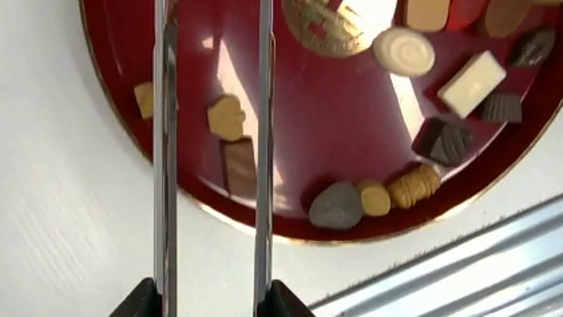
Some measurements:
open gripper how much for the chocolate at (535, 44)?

Approximately 0.9 in.

